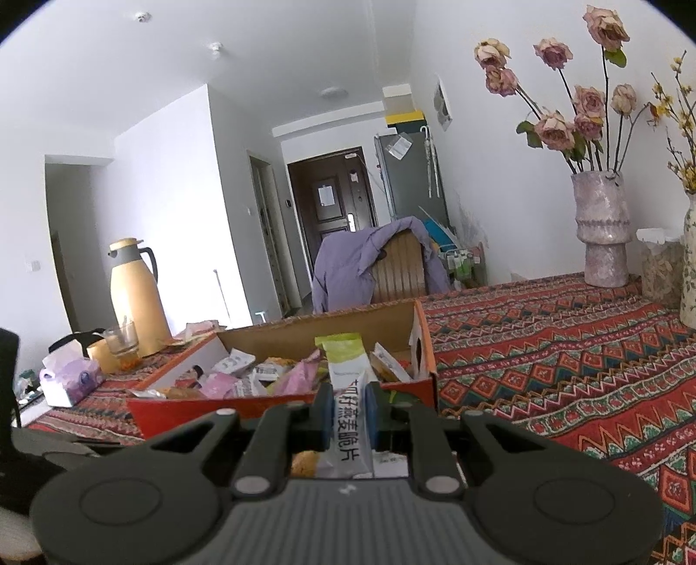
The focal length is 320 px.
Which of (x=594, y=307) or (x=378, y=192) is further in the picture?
(x=378, y=192)

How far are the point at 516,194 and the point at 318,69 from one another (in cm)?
268.8

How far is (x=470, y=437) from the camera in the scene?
0.253 feet

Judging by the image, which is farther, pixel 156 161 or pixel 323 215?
pixel 323 215

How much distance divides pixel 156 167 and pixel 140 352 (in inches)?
113.45

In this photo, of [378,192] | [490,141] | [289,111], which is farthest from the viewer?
[378,192]

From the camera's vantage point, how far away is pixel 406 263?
1.259 meters

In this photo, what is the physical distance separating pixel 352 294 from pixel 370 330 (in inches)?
33.36

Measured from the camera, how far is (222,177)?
2715 millimetres

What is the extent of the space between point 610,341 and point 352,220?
470.0 cm

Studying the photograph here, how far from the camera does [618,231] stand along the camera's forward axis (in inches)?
18.19

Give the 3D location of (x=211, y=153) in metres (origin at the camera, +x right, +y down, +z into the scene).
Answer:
(-1.297, -1.516, 2.574)

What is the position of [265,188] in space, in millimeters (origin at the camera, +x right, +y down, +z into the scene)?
(-1129, -1686, 4021)

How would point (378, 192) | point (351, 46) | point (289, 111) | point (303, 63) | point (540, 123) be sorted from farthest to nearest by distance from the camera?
point (378, 192) > point (289, 111) > point (303, 63) > point (351, 46) > point (540, 123)

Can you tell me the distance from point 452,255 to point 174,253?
8.458ft

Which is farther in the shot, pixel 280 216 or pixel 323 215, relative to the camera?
pixel 323 215

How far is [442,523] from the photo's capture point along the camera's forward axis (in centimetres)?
4.5

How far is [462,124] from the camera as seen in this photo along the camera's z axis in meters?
1.686

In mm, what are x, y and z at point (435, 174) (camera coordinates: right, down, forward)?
(837, -1353, 2859)

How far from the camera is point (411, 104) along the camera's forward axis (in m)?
3.174

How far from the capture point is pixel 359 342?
1.230 feet

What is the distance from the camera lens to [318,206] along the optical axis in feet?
15.640

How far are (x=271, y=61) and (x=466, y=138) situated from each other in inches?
79.85
